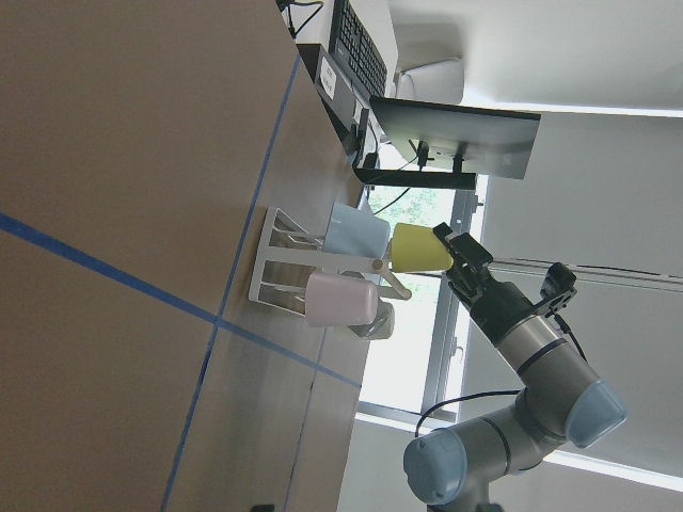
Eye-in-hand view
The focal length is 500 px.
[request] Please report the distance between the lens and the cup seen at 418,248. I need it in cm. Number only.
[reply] 71.1
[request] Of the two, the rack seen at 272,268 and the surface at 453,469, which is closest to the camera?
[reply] surface at 453,469
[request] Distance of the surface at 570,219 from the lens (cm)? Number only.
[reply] 257.3
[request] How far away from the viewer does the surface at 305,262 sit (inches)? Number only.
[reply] 25.4
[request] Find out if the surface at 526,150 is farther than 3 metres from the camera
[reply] no
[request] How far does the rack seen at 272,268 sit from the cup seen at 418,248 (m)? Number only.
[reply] 0.212
